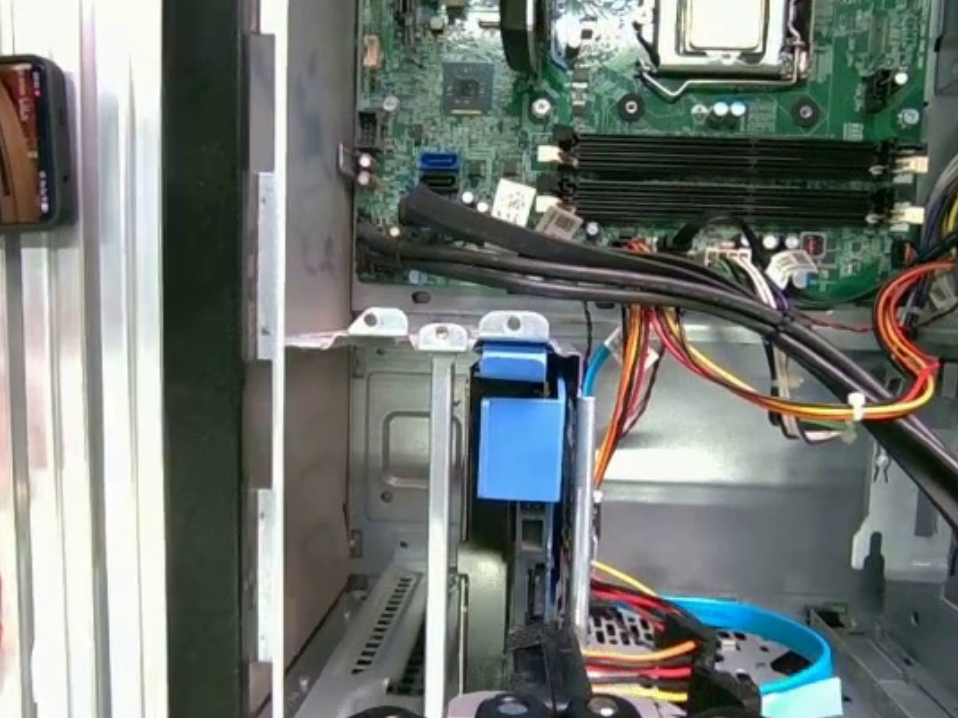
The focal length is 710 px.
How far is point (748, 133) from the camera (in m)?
0.31
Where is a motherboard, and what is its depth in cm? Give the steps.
Location: (702, 97)
Opposite edges: (358, 93), (921, 120)
Size in the image = √((921 − 358)² + (120 − 93)²) = 564 px
Physical size ≈ 24.3 cm
Distance = focal length × physical size / size in the image = 710 × 24.3 / 564 = 30.6 cm
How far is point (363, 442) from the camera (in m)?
0.34
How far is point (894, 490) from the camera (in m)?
0.27
